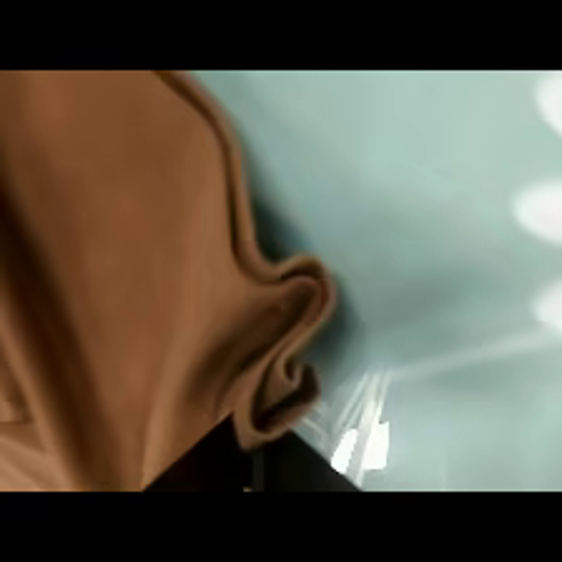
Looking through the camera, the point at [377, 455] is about 19.4cm away.
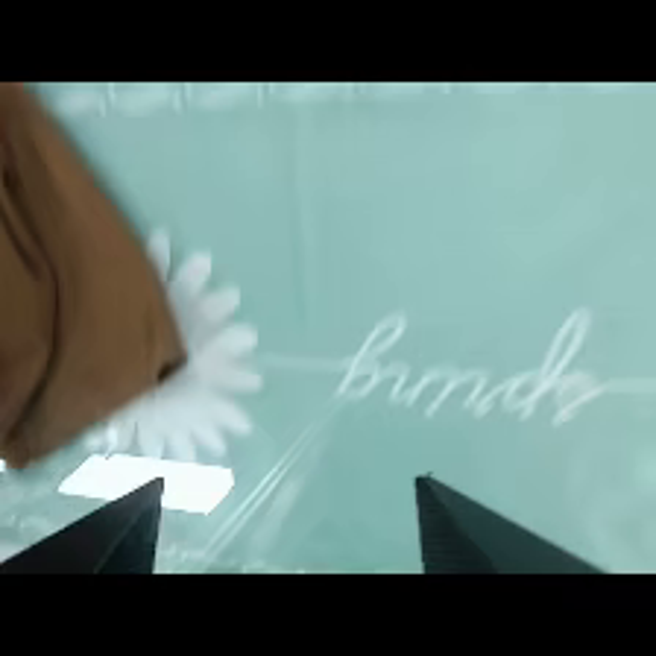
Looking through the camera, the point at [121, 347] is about 33.8cm away.
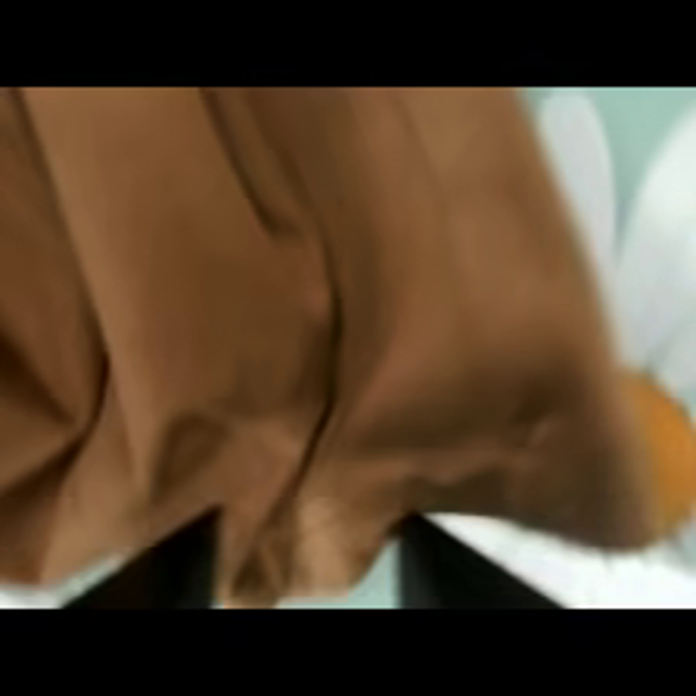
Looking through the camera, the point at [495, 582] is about 14.2cm away.
